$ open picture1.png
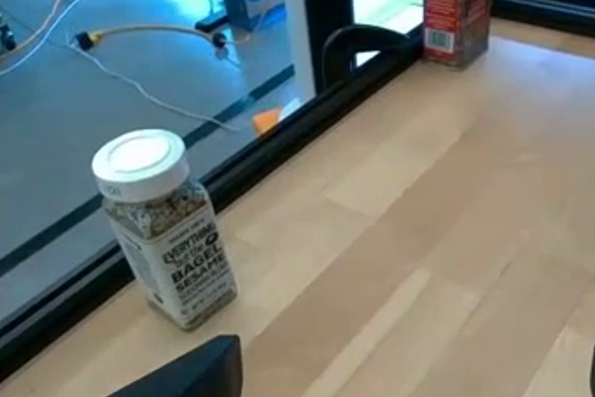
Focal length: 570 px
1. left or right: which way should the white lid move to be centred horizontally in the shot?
Right
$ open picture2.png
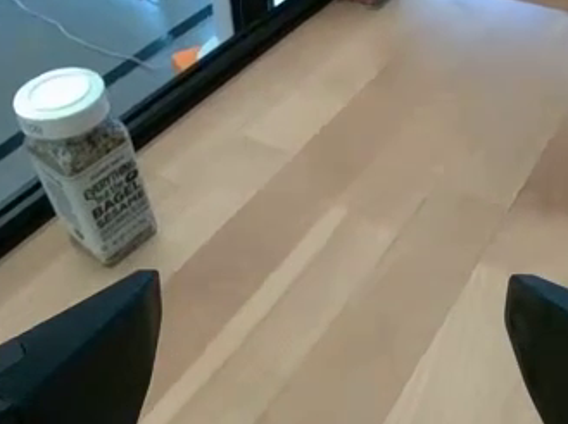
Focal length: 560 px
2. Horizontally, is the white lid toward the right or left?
Left
